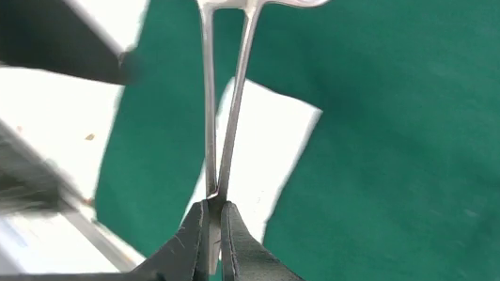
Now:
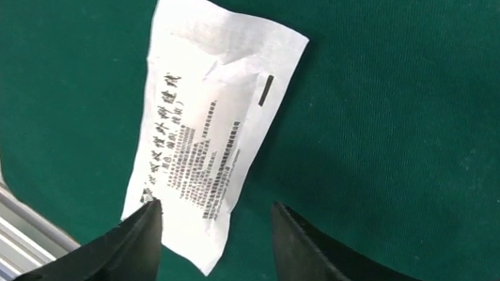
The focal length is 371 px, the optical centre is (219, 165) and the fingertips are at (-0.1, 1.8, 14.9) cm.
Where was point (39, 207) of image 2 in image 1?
[115, 226]
